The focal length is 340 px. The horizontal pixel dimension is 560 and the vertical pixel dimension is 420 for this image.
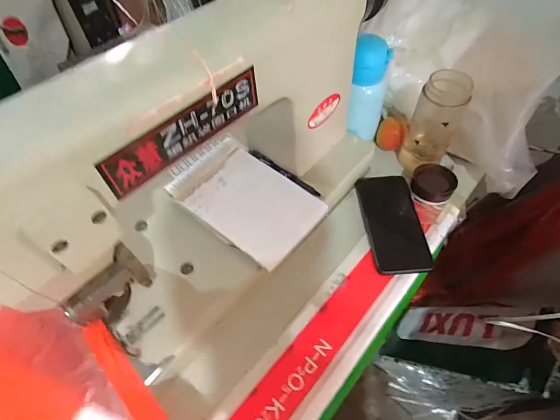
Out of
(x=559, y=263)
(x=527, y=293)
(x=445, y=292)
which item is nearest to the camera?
(x=559, y=263)

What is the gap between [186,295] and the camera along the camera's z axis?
41.8 cm

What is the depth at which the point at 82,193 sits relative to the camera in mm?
253

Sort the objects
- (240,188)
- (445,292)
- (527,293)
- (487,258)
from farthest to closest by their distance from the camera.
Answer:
(445,292)
(487,258)
(527,293)
(240,188)

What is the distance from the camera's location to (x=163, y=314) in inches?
15.88

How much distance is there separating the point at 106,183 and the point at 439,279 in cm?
113.0

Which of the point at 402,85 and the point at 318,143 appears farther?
the point at 402,85

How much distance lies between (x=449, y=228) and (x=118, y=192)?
1.495ft

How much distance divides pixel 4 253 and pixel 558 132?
3.351 ft

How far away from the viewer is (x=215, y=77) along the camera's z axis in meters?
0.297

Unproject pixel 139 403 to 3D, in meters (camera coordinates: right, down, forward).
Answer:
(-0.144, 0.199, 0.353)

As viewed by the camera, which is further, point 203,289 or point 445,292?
point 445,292

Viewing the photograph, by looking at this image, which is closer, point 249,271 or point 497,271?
point 249,271

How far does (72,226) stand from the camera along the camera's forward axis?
10.13 inches

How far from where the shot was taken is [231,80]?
1.018 feet

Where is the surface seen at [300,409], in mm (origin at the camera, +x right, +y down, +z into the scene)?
(23, 224, 385)

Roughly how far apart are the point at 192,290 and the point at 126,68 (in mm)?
258

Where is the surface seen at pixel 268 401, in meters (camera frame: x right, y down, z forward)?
(-0.013, 0.217, 0.391)

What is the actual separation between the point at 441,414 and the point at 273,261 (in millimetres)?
852

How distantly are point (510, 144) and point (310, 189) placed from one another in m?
0.339

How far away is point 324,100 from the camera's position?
0.454 m

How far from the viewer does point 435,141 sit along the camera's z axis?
52.2 centimetres

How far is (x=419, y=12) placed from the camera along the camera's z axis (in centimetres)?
60.7
